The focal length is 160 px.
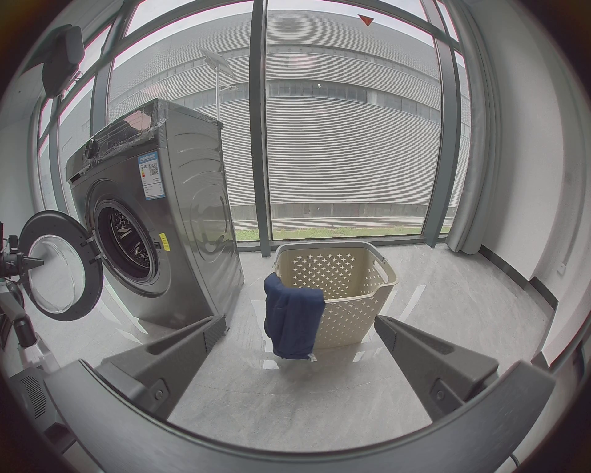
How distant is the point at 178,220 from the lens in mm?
347

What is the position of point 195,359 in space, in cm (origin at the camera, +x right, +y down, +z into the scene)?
(-5.3, 6.6, 6.2)

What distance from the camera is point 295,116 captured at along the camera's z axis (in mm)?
858

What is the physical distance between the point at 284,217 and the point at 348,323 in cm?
86.6

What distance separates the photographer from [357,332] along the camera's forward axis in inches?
20.13

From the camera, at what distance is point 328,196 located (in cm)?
112.8

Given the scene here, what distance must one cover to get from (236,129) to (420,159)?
1396mm

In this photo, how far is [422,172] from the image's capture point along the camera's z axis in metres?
1.068

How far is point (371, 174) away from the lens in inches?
42.02

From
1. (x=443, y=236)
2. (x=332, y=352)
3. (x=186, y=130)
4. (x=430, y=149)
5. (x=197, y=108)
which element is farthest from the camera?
(x=443, y=236)

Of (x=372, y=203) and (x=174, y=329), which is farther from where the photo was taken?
(x=372, y=203)

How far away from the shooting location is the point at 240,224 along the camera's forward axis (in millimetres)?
1176

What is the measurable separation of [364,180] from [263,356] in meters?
1.216

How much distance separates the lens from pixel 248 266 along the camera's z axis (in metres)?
1.045

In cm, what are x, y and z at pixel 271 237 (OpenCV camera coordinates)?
(-19.7, 1.2, 124.8)

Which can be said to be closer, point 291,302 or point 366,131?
point 291,302

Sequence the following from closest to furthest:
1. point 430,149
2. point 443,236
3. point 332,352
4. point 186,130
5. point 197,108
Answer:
1. point 186,130
2. point 332,352
3. point 197,108
4. point 430,149
5. point 443,236

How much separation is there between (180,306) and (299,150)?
105.0 centimetres

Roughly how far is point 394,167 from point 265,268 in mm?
1204

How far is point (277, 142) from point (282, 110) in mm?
211

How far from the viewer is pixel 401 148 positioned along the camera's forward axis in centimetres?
97.6

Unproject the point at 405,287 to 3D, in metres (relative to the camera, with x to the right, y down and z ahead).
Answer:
(0.656, 0.313, 0.820)

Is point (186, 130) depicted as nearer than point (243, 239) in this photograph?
Yes
